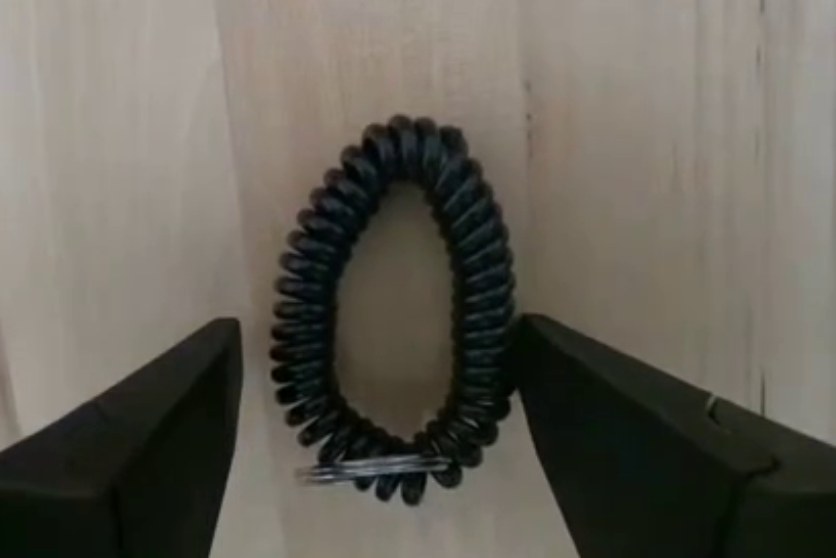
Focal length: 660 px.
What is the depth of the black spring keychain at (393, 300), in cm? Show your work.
Real size ≈ 5.9 cm
Edges: (384, 500), (403, 116)
Size in the image = sqrt((403 - 384)^2 + (500 - 116)^2) = 384 px
Distance from the camera = focal length * real size / size in the image = 660 * 5.9 / 384 = 10.1 cm
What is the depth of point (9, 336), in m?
0.115
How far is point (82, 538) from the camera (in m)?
0.051
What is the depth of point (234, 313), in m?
0.110
